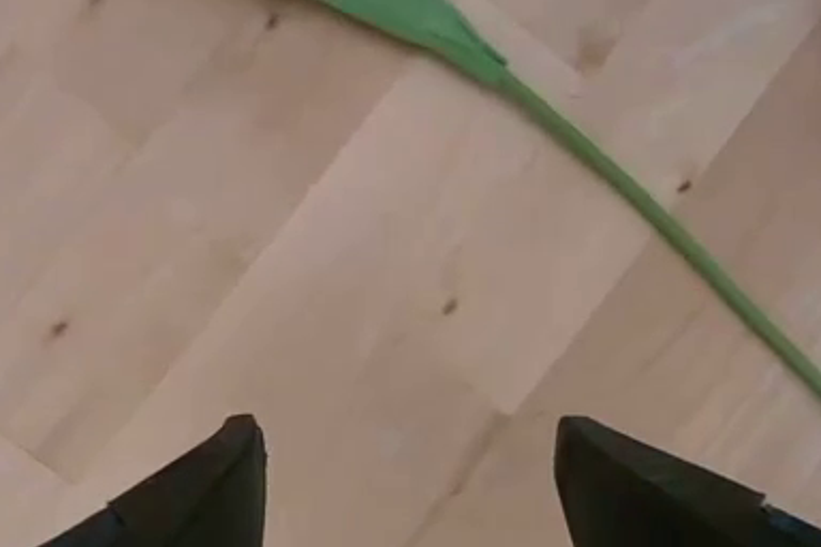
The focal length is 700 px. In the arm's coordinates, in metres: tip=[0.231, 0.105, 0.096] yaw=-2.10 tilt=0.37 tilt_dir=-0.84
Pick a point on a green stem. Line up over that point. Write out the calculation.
Green stem: pixel (582, 148)
Spot straight below the gripper: (343, 406)
Error right in the image ≈ 0.074 m
Error up in the image ≈ 0.079 m
Image right, in the arm's axes = (cos(yaw), sin(yaw)) = (cos(-2.10), sin(-2.10)) = (-0.505, -0.863)
Image up, in the arm's axes = (-sin(yaw), cos(yaw)) = (0.863, -0.505)
Move = error right × image right + error up × image up = 0.074 × (-0.505, -0.863) + 0.079 × (0.863, -0.505) = (0.031, -0.104) m
New position = tip + move = (0.231, 0.105) + (0.031, -0.104) = (0.262, 0.001) m
Length of the move = √(0.031² + (-0.104)²) = 0.109 m
Already lined up (within 0.02 m)? 0.109 ≥ 0.02, so no
